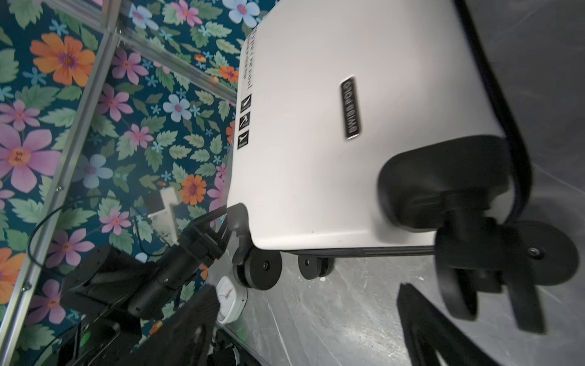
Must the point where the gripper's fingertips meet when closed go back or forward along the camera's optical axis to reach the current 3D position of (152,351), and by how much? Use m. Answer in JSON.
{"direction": "back", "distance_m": 0.033}

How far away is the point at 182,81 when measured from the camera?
2.546ft

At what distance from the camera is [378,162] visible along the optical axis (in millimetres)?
150

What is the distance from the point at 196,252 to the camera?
1.067 feet

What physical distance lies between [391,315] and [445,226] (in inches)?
9.40

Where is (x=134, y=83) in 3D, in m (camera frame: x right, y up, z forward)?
(-0.560, 0.291, 0.673)

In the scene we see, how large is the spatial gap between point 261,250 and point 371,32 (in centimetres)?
25.9

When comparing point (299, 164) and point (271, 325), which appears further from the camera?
point (271, 325)

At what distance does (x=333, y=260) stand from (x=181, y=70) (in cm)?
81.0

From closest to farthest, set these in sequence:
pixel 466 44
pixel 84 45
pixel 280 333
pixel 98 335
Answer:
pixel 466 44 → pixel 98 335 → pixel 280 333 → pixel 84 45

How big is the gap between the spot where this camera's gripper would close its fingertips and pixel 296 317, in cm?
39.1

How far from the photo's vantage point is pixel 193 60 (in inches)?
28.26

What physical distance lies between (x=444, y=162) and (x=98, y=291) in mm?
402

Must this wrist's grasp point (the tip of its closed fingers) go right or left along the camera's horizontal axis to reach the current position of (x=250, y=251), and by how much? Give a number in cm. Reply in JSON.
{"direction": "left", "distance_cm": 7.0}

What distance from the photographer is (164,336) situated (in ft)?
0.215

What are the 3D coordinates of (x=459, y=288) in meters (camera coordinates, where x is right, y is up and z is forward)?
(0.093, -0.062, 0.123)

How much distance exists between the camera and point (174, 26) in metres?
0.595

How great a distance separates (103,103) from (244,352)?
0.769 meters

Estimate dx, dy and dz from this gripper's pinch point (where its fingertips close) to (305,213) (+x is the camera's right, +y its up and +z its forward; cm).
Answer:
(0.2, 2.0, 9.2)

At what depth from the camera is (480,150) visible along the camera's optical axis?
11.9 centimetres

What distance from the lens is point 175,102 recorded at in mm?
757

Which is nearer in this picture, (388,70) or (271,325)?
(388,70)

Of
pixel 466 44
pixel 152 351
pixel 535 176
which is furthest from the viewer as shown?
pixel 535 176

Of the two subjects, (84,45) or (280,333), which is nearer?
(280,333)

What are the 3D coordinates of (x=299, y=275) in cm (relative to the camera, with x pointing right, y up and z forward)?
(-1.1, -19.5, 43.6)

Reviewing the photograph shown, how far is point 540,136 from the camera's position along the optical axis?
9.64 inches

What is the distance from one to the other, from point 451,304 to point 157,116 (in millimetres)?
887
